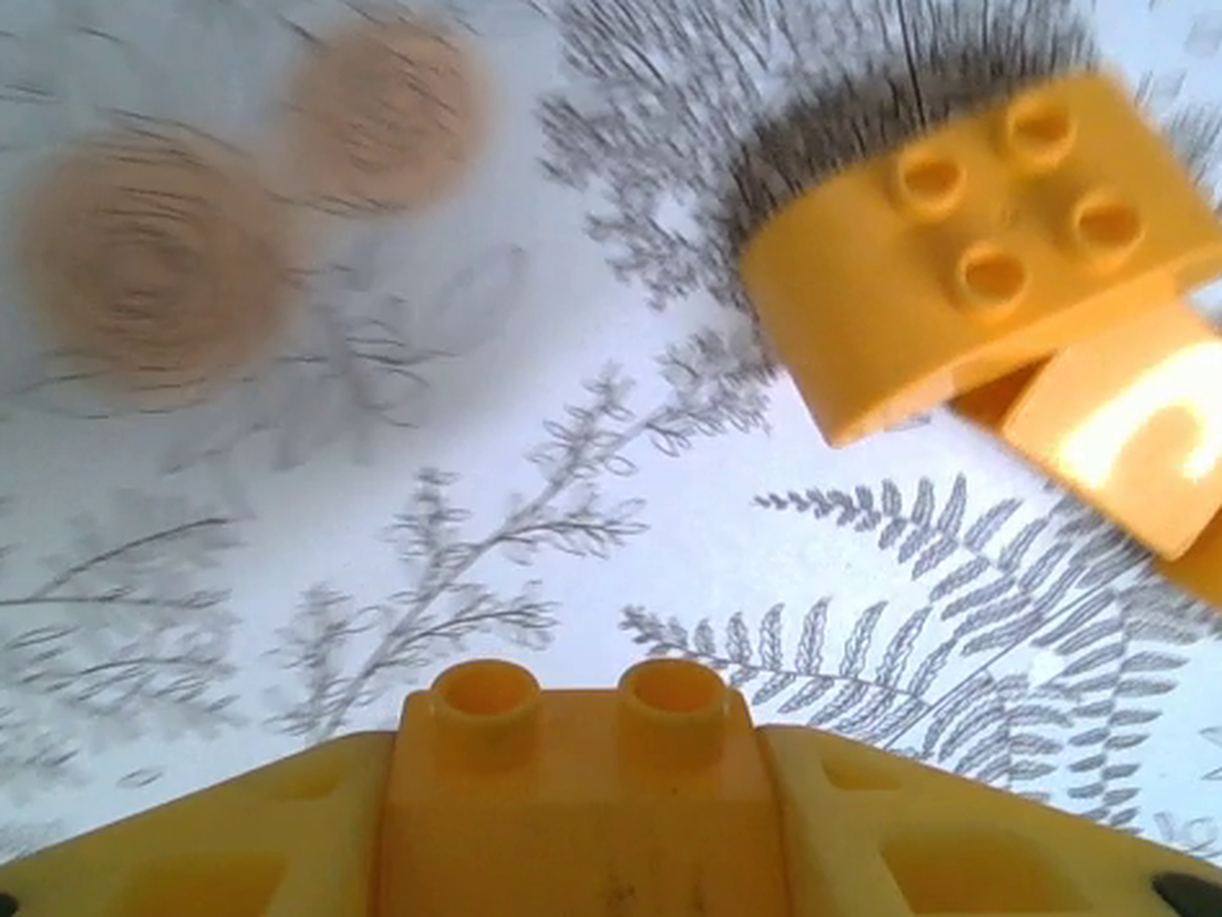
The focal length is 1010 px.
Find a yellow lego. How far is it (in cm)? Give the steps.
Position in the image: (1026, 226)
Opposite edges: (772, 342), (1177, 159)
Size in the image = √((1177 - 772)² + (342 - 159)²) = 444 px
Physical size ≈ 5.9 cm
Depth = focal length × physical size / size in the image = 1010 × 5.9 / 444 = 13.4 cm
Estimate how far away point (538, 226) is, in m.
0.153
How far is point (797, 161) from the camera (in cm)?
15.4
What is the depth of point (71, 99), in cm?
14.5
